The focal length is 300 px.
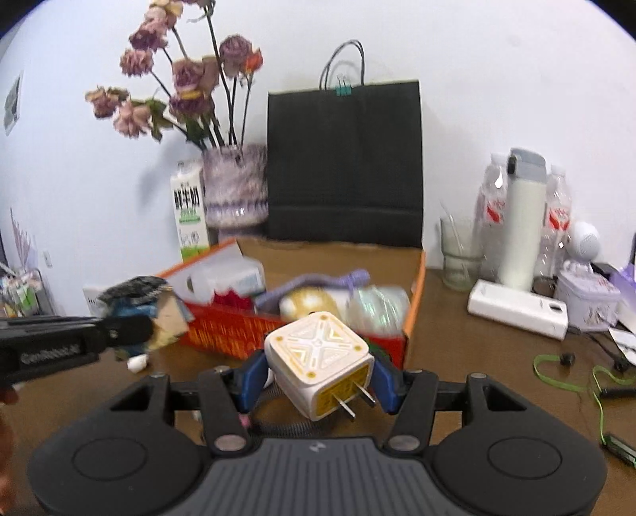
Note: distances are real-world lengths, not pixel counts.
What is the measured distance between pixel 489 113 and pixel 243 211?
1.610 feet

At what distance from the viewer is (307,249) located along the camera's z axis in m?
0.475

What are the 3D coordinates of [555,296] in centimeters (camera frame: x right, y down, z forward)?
(37.0, 1.6, 35.5)

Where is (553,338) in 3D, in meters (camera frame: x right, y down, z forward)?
(0.309, 0.069, 0.296)

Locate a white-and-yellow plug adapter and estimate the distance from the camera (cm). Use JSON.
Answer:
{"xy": [318, 357], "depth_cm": 12.2}

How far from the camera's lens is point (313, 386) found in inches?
4.41

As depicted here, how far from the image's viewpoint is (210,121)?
0.426m

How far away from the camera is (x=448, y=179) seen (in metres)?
0.487

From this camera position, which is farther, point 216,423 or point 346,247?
point 346,247

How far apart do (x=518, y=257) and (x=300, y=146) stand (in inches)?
14.92

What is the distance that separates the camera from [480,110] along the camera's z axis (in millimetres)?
410

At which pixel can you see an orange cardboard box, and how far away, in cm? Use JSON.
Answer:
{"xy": [413, 314], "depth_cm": 24.4}

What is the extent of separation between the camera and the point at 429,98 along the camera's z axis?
17.00 inches

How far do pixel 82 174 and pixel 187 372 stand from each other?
3.142ft

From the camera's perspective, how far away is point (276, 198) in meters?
0.476

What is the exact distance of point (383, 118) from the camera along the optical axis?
380mm

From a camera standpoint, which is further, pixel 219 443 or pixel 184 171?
pixel 184 171

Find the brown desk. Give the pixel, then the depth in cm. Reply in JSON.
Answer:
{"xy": [477, 357], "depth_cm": 28.9}

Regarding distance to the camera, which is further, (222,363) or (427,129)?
(427,129)

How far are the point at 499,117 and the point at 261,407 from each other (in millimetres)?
591
